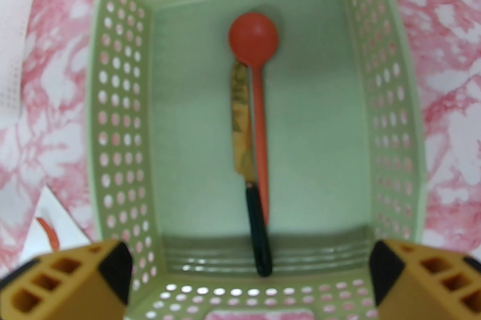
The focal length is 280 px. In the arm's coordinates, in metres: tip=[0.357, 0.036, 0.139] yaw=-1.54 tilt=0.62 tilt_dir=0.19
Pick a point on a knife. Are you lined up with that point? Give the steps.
Knife: pixel (242, 136)
Where the gripper would land if lowered vertically: (273, 207)
Error right in the picture ~ -0.023 m
Error up in the picture ~ 0.059 m
Picture right, in the arm's axes = (cos(yaw), sin(yaw)) = (cos(-1.54), sin(-1.54)) = (0.031, -1.000)
Picture up, in the arm's axes = (-sin(yaw), cos(yaw)) = (1.000, 0.031)
Move = error right * picture right + error up * picture up = -0.023 * (0.031, -1.000) + 0.059 * (1.000, 0.031) = (0.058, 0.025) m
Target = tip + move = (0.357, 0.036) + (0.058, 0.025) = (0.415, 0.061) m
Length of the move = sqrt(0.058**2 + 0.025**2) = 0.063 m
Lined up (within 0.02 m)? 0.063 >= 0.02, so no
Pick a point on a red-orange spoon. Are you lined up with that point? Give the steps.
Red-orange spoon: pixel (253, 36)
Where the gripper would land if lowered vertically: (273, 207)
Error right in the picture ~ -0.012 m
Error up in the picture ~ 0.137 m
Picture right, in the arm's axes = (cos(yaw), sin(yaw)) = (cos(-1.54), sin(-1.54)) = (0.031, -1.000)
Picture up, in the arm's axes = (-sin(yaw), cos(yaw)) = (1.000, 0.031)
Move = error right * picture right + error up * picture up = -0.012 * (0.031, -1.000) + 0.137 * (1.000, 0.031) = (0.137, 0.016) m
Target = tip + move = (0.357, 0.036) + (0.137, 0.016) = (0.494, 0.052) m
Length of the move = sqrt(0.137**2 + 0.016**2) = 0.138 m
Lined up (within 0.02 m)? 0.138 >= 0.02, so no
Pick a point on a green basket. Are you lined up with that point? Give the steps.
Green basket: pixel (346, 138)
Where the gripper would land if lowered vertically: (273, 207)
Error right in the picture ~ 0.062 m
Error up in the picture ~ 0.056 m
Picture right, in the arm's axes = (cos(yaw), sin(yaw)) = (cos(-1.54), sin(-1.54)) = (0.031, -1.000)
Picture up, in the arm's axes = (-sin(yaw), cos(yaw)) = (1.000, 0.031)
Move = error right * picture right + error up * picture up = 0.062 * (0.031, -1.000) + 0.056 * (1.000, 0.031) = (0.058, -0.060) m
Target = tip + move = (0.357, 0.036) + (0.058, -0.060) = (0.415, -0.024) m
Length of the move = sqrt(0.058**2 + (-0.060)**2) = 0.083 m
Lined up (within 0.02 m)? 0.083 >= 0.02, so no
